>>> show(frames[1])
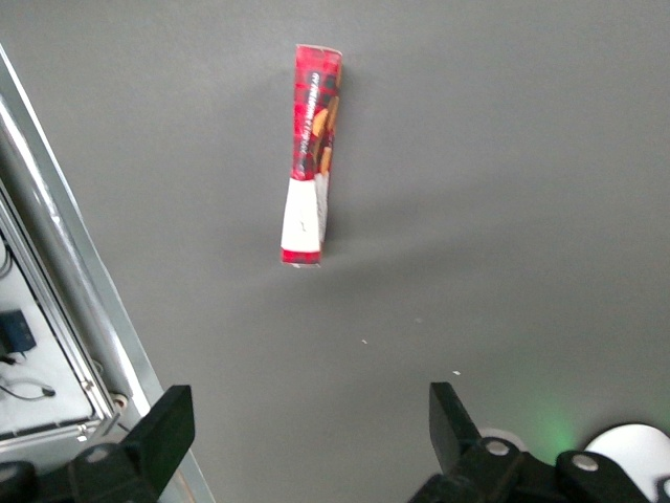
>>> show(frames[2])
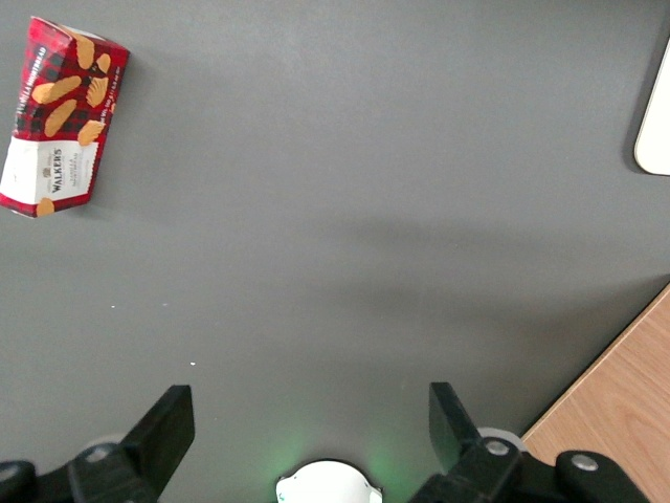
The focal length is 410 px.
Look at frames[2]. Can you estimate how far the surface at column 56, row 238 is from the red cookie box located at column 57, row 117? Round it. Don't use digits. twenty-one centimetres
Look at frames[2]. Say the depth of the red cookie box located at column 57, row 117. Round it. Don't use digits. forty-five centimetres
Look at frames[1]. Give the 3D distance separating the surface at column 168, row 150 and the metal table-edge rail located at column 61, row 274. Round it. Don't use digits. twenty-two centimetres
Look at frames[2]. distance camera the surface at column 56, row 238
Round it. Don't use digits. fifty-eight centimetres
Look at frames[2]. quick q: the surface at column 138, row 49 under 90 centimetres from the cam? yep
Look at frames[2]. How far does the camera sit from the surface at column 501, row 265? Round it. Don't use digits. fifty-seven centimetres
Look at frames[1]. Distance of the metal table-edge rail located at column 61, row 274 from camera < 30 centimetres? nope
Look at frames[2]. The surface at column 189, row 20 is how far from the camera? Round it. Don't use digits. forty-eight centimetres
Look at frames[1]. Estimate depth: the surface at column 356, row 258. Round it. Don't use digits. fifty-four centimetres
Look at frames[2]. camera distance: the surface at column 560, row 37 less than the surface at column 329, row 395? yep
